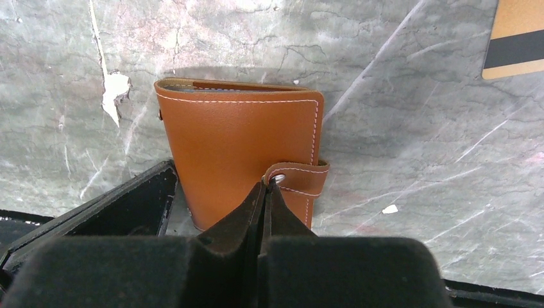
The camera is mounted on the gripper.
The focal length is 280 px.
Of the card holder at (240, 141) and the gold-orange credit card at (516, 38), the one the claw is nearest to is the card holder.
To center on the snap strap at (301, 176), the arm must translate right.
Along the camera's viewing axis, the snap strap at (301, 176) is 14.8 cm out.
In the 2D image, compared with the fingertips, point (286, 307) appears lower.
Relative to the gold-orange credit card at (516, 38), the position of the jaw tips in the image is lower.
